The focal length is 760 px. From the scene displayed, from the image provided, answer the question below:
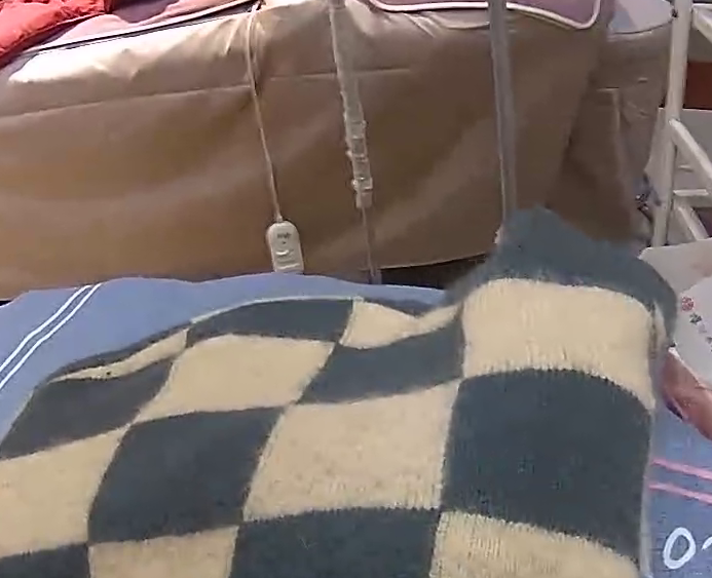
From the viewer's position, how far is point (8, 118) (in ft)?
3.60

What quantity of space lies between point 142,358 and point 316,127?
824mm

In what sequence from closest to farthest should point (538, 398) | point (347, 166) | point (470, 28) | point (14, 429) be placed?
point (538, 398), point (14, 429), point (470, 28), point (347, 166)

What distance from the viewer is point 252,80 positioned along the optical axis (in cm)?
100.0

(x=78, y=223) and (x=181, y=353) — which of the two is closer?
(x=181, y=353)

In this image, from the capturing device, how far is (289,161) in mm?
1078

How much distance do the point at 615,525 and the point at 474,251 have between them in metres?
1.04

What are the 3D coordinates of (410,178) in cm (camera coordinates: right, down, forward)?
(7.5, -15.8, 106.9)

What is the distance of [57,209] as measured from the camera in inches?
47.21

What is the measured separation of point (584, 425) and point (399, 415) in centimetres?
4.0

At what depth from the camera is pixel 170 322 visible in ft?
1.39

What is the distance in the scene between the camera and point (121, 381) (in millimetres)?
236

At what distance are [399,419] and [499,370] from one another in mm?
24

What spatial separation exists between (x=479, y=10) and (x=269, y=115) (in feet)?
1.03

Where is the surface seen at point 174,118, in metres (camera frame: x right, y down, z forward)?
(-0.258, -0.249, 1.054)

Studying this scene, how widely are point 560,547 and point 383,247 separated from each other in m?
1.05

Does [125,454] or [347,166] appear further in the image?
[347,166]

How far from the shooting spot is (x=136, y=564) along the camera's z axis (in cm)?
16.0

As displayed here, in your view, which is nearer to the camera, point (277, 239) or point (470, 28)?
point (470, 28)

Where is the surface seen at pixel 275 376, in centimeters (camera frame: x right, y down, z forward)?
(-2.2, 2.3, 20.3)

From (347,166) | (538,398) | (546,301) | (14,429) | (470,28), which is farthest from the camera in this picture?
(347,166)

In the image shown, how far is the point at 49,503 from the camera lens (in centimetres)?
19.2

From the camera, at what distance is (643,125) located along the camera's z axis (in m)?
1.15
